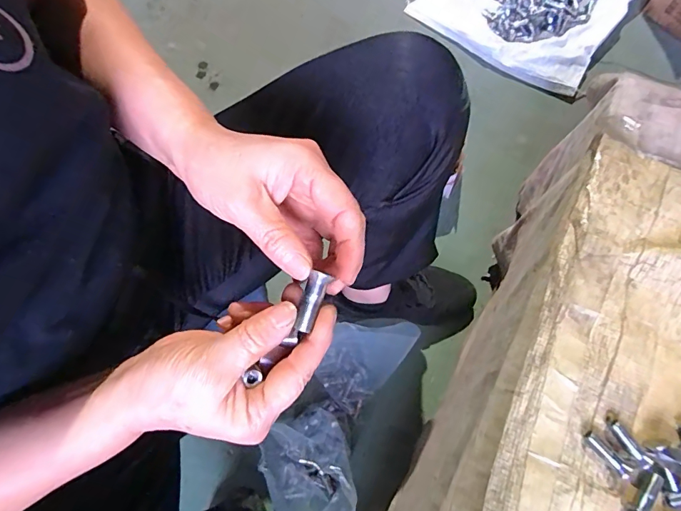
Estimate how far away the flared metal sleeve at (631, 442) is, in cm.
32.2
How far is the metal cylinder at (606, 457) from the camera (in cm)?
32.0
